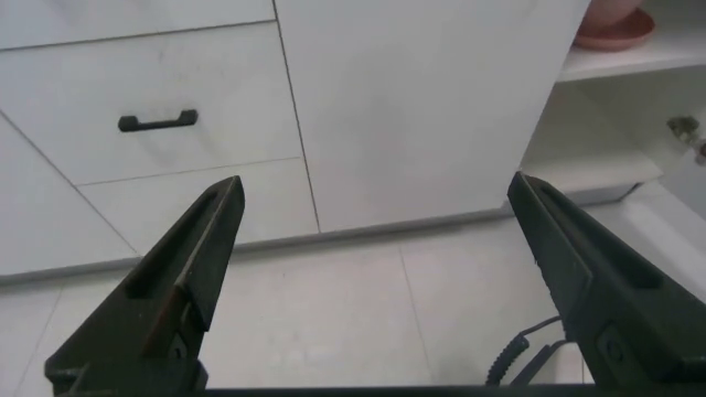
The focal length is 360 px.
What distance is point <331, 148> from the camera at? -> 57 centimeters
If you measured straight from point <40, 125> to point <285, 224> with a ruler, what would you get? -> 40 centimeters
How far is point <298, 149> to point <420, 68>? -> 22 centimeters
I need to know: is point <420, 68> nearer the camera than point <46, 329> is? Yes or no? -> yes
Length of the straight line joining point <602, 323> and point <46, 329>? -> 98 centimeters
